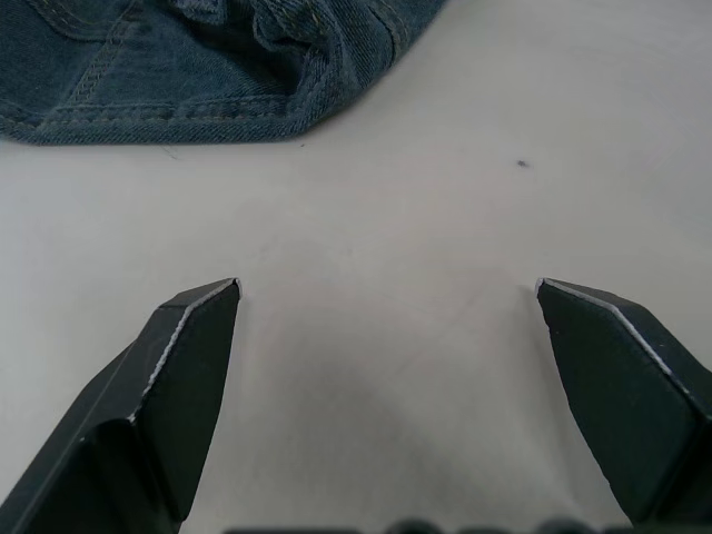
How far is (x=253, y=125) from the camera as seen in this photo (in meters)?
0.155

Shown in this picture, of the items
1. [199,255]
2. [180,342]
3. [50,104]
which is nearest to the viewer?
[180,342]

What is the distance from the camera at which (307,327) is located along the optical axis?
0.111 metres

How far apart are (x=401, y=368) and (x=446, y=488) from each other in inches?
1.07

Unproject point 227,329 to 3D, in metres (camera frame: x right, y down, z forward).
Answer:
(-0.026, 0.013, 0.091)

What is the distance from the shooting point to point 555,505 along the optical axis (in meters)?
0.085

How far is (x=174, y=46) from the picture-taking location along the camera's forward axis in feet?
0.602

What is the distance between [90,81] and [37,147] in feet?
0.114

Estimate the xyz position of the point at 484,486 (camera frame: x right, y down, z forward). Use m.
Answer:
(0.027, 0.045, 0.088)

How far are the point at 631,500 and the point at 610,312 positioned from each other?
0.030 m

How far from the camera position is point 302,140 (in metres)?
0.150

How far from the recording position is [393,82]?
0.513 feet

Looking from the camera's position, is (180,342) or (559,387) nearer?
(180,342)

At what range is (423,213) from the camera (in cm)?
12.6

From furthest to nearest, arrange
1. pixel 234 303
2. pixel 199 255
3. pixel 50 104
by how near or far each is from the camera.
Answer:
pixel 50 104, pixel 199 255, pixel 234 303

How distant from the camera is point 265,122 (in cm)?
15.4

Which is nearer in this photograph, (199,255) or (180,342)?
(180,342)

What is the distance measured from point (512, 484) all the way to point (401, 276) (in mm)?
54

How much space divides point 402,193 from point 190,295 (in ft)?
0.230

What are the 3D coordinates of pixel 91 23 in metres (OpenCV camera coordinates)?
(-0.118, -0.109, 0.196)

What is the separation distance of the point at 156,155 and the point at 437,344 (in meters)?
0.123

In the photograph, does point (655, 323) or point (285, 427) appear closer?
point (655, 323)

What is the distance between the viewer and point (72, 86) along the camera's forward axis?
180mm
